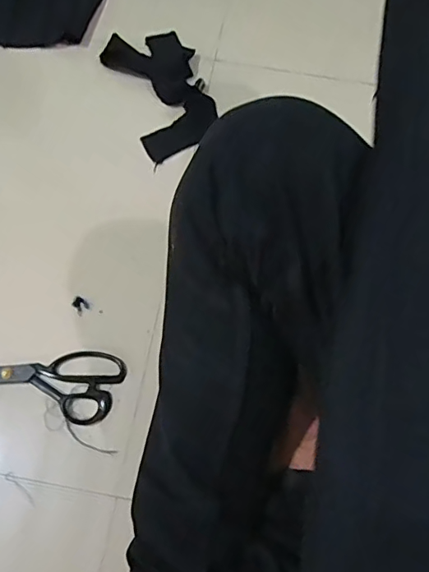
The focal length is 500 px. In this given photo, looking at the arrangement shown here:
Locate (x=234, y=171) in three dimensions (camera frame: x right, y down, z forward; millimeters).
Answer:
(13, -74, 331)

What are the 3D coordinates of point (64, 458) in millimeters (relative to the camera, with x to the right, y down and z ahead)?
(-163, 188, 529)

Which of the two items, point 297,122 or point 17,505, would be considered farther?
point 17,505

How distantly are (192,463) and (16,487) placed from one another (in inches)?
9.33

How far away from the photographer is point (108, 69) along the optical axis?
70.9 cm

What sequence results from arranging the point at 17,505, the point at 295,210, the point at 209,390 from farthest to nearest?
1. the point at 17,505
2. the point at 209,390
3. the point at 295,210

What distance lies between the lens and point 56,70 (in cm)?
70.5

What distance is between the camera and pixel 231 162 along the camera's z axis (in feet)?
1.089

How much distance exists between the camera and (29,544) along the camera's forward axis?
50.7 cm

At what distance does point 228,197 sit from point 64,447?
0.352 m

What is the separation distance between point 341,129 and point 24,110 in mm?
500

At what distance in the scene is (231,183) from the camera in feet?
1.090

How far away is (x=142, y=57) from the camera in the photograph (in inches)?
28.06

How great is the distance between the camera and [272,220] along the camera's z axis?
1.092 feet

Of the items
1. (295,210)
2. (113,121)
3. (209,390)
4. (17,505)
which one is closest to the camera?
(295,210)

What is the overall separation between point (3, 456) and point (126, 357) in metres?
0.168

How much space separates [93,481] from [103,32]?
0.600 m

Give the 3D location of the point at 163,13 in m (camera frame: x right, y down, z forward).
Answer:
(-0.074, -0.390, 0.742)

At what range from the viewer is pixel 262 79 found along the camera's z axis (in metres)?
0.714

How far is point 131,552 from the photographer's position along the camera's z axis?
0.437 meters

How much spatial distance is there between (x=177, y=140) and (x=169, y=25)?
7.47 inches

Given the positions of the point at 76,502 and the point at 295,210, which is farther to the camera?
the point at 76,502
